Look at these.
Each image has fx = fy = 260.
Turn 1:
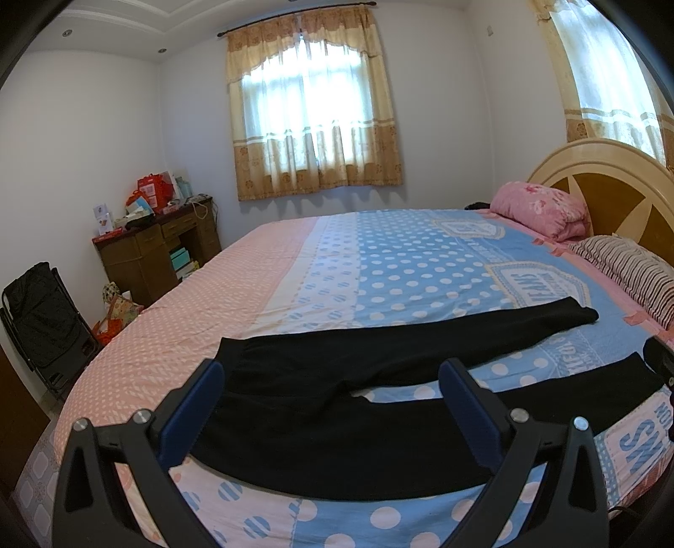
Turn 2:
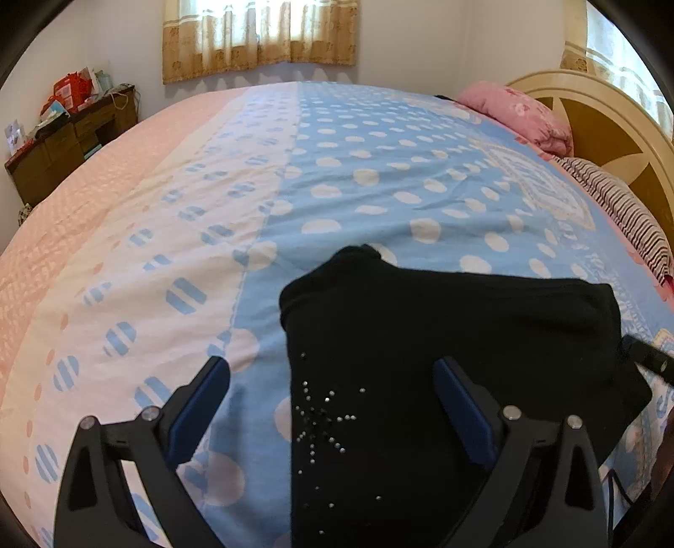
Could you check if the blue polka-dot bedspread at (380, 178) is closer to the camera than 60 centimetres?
yes
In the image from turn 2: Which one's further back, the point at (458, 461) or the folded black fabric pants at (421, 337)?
the folded black fabric pants at (421, 337)
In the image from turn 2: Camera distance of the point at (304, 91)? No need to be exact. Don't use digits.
seventy-one centimetres
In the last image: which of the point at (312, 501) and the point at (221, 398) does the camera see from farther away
the point at (221, 398)
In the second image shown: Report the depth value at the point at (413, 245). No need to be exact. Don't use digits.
twenty centimetres
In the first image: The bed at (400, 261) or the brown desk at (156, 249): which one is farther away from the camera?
the brown desk
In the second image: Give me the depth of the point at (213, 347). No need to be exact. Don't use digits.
thirteen centimetres
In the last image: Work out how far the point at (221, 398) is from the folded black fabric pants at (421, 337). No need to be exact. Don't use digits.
ten centimetres
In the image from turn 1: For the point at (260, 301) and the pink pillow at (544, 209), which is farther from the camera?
the pink pillow at (544, 209)
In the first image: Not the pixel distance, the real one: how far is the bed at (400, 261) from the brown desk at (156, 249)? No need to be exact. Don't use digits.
one hundred seventy-two centimetres
